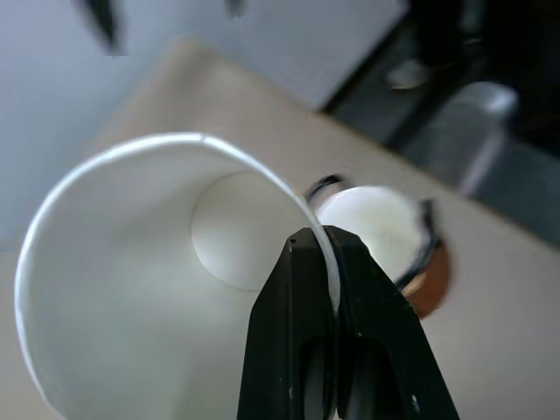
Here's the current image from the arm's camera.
Operator: camera to the spot at (375, 288) distance pls
Tell me briefly.
Robot: Approximately 0.066 meters.
Operator: Seen from the camera, which is farther off, the spot at (370, 299) or the spot at (498, 141)? Answer in a sentence.
Robot: It's the spot at (498, 141).
Operator: need distance the spot at (375, 288) to the spot at (498, 141)
Answer in a sentence.
Robot: I'd say 0.442 meters.
Operator: Depth order question: does the spot at (463, 156) come after the spot at (350, 383) going away from the camera? Answer yes or no.
Robot: Yes
Operator: How far off is the spot at (271, 282) from whoever took this picture? Answer in a sentence.
Robot: It's roughly 0.069 meters from the lens.
Operator: Checking: how far is the spot at (279, 270) from my camera right now? Answer in a sentence.
Robot: It's about 0.072 meters away.
Operator: Compute the norm of the vector from the spot at (370, 299) to the spot at (271, 282). Tell me briefly.
Robot: Best guess: 0.019 meters.
